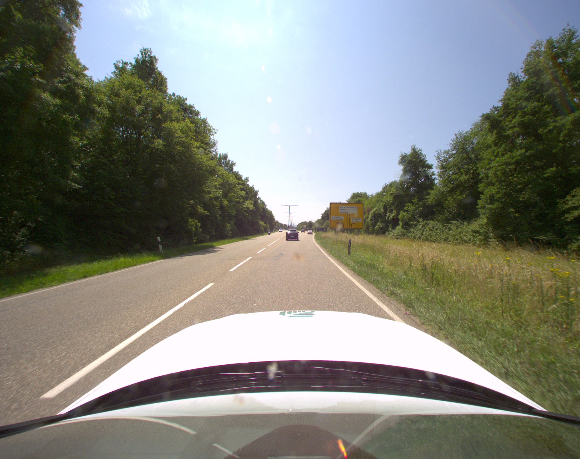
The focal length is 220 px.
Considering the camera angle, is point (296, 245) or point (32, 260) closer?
point (32, 260)

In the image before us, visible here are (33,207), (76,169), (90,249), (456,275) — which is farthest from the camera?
(90,249)

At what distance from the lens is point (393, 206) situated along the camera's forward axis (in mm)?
38733

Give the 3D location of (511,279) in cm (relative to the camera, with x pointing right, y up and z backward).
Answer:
(483, -112, -483)

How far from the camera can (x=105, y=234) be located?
13555 mm

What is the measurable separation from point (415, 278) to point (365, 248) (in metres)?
8.52

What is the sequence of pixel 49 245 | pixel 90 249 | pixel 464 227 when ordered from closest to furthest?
1. pixel 49 245
2. pixel 90 249
3. pixel 464 227

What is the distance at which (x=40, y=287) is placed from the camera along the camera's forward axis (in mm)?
5886

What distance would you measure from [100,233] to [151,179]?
5.48m

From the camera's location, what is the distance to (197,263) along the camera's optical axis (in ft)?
32.1

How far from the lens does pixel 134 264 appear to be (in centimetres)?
942

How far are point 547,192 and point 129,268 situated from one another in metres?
30.3

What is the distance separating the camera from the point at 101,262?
30.7 feet

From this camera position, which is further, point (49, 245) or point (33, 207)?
point (49, 245)

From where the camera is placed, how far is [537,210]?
15300mm

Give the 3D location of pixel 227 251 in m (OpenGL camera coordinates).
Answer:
(-4.79, -1.63, -15.57)

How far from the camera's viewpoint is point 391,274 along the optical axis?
23.5 feet

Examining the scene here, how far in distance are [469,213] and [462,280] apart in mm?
27469

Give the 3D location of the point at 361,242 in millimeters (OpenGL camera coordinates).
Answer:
(4889, -1024, -15835)

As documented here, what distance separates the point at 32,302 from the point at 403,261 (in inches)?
419

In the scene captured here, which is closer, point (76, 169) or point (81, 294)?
point (81, 294)

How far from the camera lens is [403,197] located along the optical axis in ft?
130

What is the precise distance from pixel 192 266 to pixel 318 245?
1283 cm
